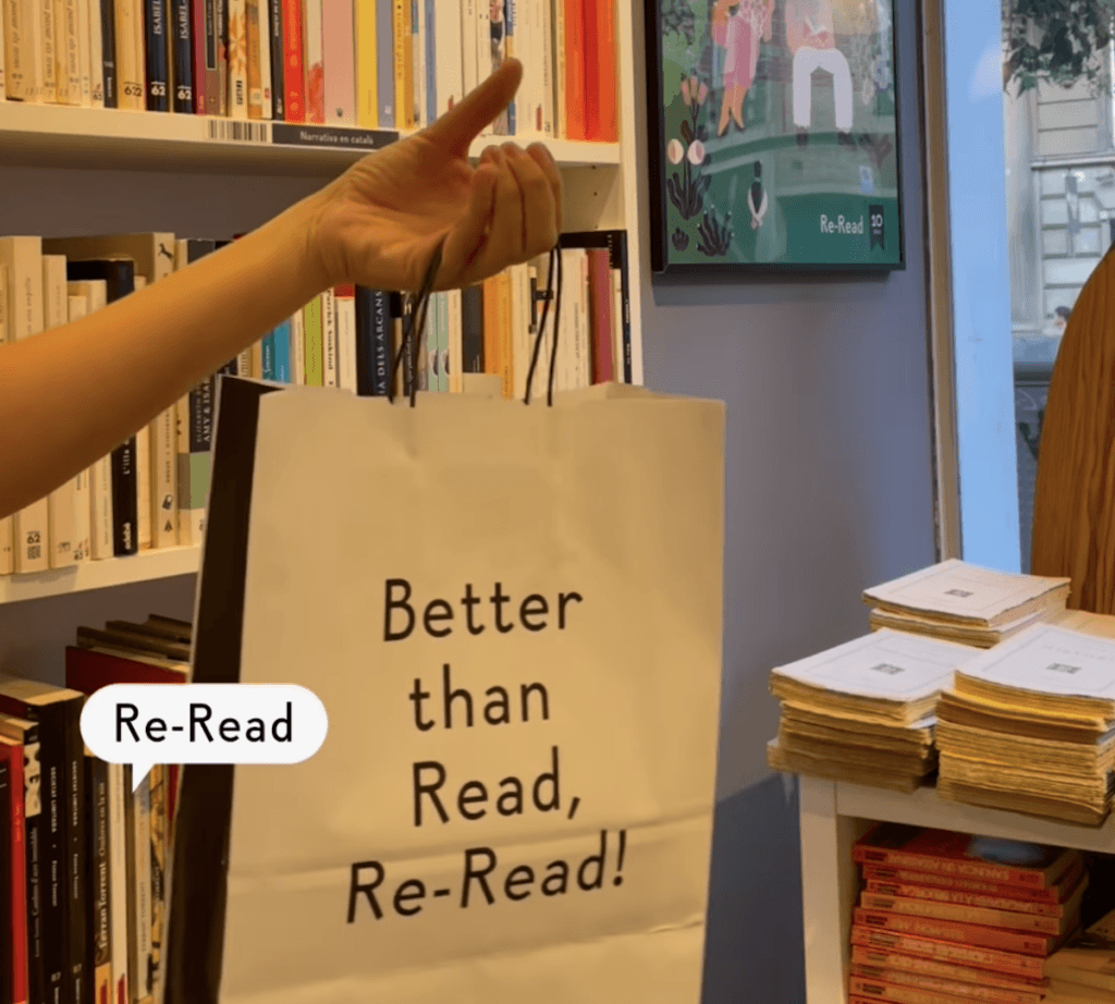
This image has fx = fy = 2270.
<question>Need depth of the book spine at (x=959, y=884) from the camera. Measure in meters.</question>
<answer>2.07 meters</answer>
